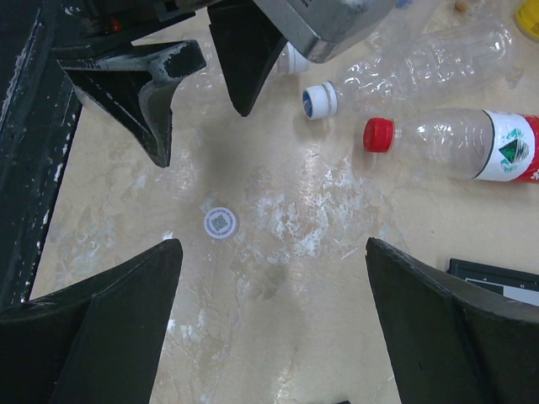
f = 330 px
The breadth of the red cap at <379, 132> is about 1.1 inches.
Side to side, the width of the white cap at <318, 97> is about 1.2 inches.
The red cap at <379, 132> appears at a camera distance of 11.7 inches.
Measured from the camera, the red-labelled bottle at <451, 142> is 11.6 inches away.
